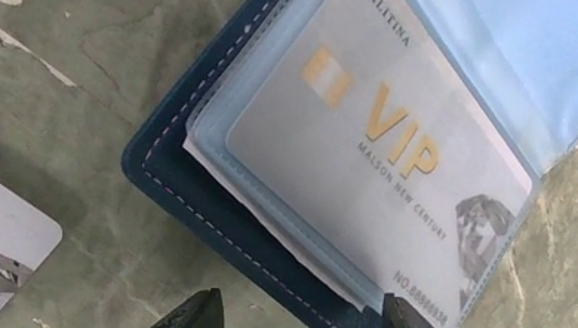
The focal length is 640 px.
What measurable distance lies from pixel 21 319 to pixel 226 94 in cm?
7.2

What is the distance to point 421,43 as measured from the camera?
0.506 feet

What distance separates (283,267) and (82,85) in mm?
59

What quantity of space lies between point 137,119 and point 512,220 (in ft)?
0.35

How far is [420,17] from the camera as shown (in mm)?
154

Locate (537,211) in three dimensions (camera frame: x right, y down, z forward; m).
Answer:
(0.080, 0.015, 0.202)

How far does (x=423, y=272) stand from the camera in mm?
164

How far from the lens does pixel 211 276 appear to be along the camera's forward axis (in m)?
0.16

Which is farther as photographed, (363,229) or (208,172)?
(363,229)

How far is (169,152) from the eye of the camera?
12.7 cm

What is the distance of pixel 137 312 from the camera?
0.518 ft

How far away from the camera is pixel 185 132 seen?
12.8cm

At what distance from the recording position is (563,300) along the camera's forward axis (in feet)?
0.72

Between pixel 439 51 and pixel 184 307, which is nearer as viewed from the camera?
pixel 184 307

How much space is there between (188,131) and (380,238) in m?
0.06

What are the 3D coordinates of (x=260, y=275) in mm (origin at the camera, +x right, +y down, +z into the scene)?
(-6, 25, 143)

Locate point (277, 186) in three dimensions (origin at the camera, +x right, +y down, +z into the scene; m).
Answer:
(-0.002, 0.005, 0.138)

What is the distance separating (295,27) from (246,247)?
0.05m

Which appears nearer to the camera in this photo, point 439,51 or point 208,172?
point 208,172

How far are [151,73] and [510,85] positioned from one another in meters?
0.09

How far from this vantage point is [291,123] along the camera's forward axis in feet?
0.45
